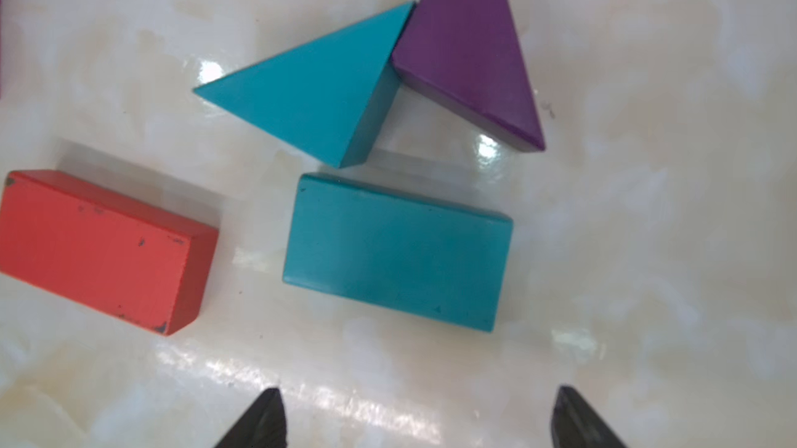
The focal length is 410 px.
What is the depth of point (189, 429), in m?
0.137
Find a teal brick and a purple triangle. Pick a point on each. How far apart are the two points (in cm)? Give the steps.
Teal brick: pixel (396, 249), depth ≈ 11.4 cm
Purple triangle: pixel (470, 37), depth ≈ 9.6 cm
Difference across the image ≈ 5.2 cm
Depth difference = 11.4 − 9.6 = 1.8 cm
Distance = √(difference across the image² + depth difference²) = √(5.2² + 1.8²) = 5.5 cm
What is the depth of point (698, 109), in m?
0.121
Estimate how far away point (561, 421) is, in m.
0.094
